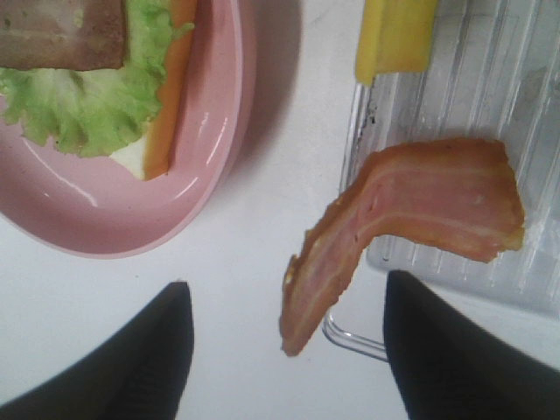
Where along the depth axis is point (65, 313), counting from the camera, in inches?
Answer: 12.0 inches
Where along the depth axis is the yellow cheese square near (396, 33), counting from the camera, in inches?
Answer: 5.6 inches
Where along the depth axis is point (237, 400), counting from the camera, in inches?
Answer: 10.5 inches
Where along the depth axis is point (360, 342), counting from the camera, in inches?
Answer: 8.8 inches
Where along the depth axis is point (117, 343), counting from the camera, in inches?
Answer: 3.4 inches
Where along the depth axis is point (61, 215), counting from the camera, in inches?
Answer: 10.0 inches
